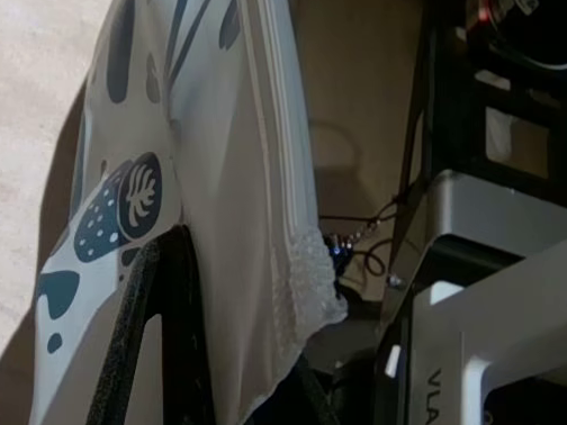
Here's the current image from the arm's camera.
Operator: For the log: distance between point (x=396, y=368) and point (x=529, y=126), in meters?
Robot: The Euclidean distance from point (x=396, y=368) to point (x=529, y=126) measures 0.238 m.
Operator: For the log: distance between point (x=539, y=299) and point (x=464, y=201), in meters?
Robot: The Euclidean distance from point (x=539, y=299) to point (x=464, y=201) measures 0.141 m.
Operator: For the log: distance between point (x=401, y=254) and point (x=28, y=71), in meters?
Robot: The Euclidean distance from point (x=401, y=254) to point (x=28, y=71) measures 0.347 m.
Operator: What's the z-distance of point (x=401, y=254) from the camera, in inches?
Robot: Point (x=401, y=254) appears at a camera distance of 21.7 in.
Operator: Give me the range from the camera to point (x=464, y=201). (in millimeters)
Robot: In this image, the depth of point (x=464, y=201) is roughly 541 mm.
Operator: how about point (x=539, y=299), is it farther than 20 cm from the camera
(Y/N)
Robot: Y
